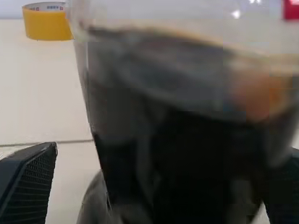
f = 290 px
> The spot at pixel (17, 155) vs the spot at pixel (38, 16): is the first one farther from the camera?
No.
> camera to the spot at pixel (29, 179) distance pls
No need to be exact.
7 cm.
> Guess how far the spot at pixel (37, 156) is from the lens. No need to be exact.
8 cm.
> Of the spot at pixel (44, 217) and the spot at pixel (38, 14), which sits deeper in the scene?
The spot at pixel (38, 14).
